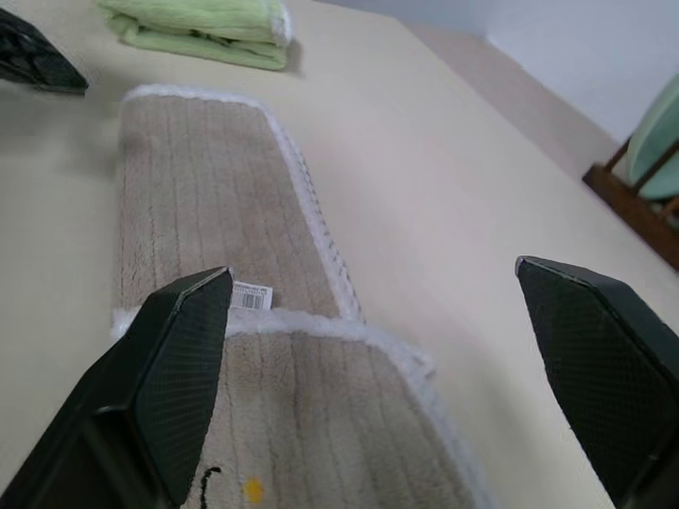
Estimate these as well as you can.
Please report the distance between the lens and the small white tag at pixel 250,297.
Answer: 19.7cm
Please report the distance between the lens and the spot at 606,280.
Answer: 7.5cm
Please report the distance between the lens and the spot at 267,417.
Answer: 15.6cm
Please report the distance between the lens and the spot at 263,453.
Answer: 14.7cm
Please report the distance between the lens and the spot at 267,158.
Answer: 28.1cm
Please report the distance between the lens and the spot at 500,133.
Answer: 47.1cm
